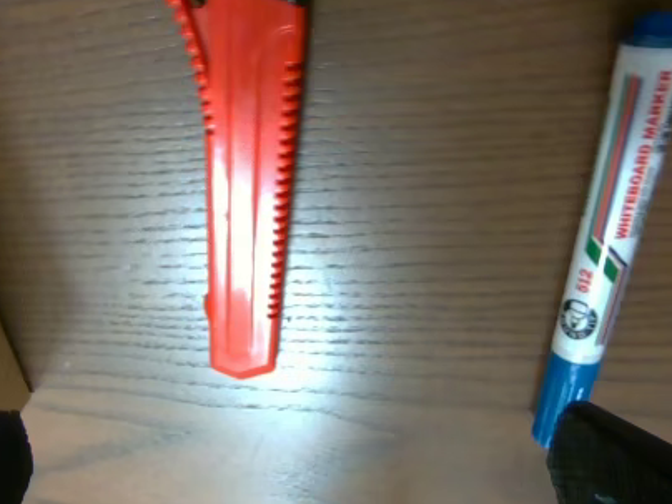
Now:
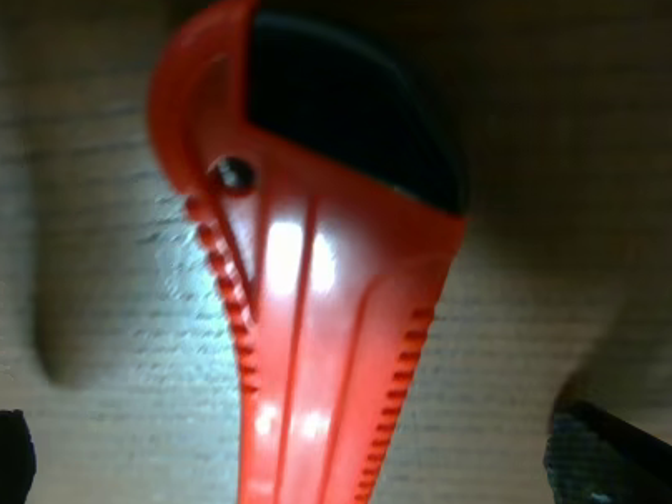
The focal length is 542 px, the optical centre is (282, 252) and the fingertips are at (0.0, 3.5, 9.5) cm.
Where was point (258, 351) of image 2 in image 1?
[212, 103]
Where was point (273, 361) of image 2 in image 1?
[220, 108]
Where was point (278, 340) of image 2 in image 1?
[221, 93]
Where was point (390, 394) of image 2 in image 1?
[283, 127]
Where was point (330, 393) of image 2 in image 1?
[250, 127]
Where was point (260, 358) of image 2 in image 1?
[213, 108]
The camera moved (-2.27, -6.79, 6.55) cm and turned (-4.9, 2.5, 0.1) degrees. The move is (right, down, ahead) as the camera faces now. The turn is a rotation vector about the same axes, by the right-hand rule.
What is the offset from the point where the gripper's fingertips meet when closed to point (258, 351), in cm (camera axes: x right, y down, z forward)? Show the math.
Same point in image 1: (212, 103)
Lens distortion: small
With the camera's turn undone = (212, 103) rotated by (4.9, -2.5, -0.1) degrees = (185, 51)
Parallax in y = 51 − 351 = -300 px
Pixels from centre = 51 − 252 = -201 px
Depth = (focal length × move down − pixels from centre × move ahead) / parallax = (542 × (-6.79) − (-201) × 6.55) / (-300) = (-3680.18 − (-1316.55)) / (-300) = -2363.63 / (-300) = 7.9 cm
Right of the camera = (x − centre x) × depth / focal length = (258 − 282) × 7.9 / 542 = -0.3 cm
Down from the camera = (y − centre y) × depth / focal length = (351 − 252) × 7.9 / 542 = 1.4 cm
From the fingertips = (right, down, depth) − fingertips = (-0.3, 1.4, 7.9) − (0.0, 3.5, 9.5) = (-0.3, -2.1, -1.6) cm
Would the fingertips close on that exact spot? no
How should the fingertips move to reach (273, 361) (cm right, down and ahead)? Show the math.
Same point in image 1: (220, 108)
Lens distortion: small
With the camera's turn undone = (220, 108) rotated by (4.9, -2.5, -0.1) degrees = (194, 56)
Parallax in y = 56 − 361 = -305 px
Pixels from centre = 56 − 252 = -196 px
Depth = (focal length × move down − pixels from centre × move ahead) / parallax = (542 × (-6.79) − (-196) × 6.55) / (-305) = (-3680.18 − (-1283.8)) / (-305) = -2396.38 / (-305) = 7.9 cm
Right of the camera = (x − centre x) × depth / focal length = (273 − 282) × 7.9 / 542 = -0.1 cm
Down from the camera = (y − centre y) × depth / focal length = (361 − 252) × 7.9 / 542 = 1.6 cm
From the fingertips = (right, down, depth) − fingertips = (-0.1, 1.6, 7.9) − (0.0, 3.5, 9.5) = (-0.1, -1.9, -1.6) cm
Would the fingertips close on that exact spot? no
